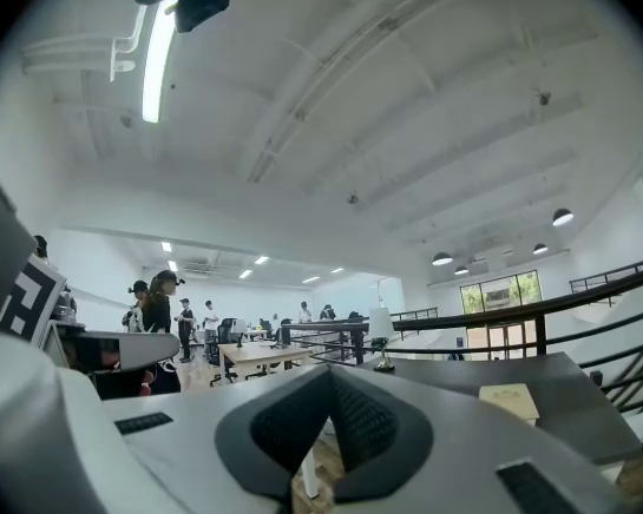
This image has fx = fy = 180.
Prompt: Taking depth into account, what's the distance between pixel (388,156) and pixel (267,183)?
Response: 2.10 m

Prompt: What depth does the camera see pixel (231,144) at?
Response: 2.12 m

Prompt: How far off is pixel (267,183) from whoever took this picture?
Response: 2.99 m

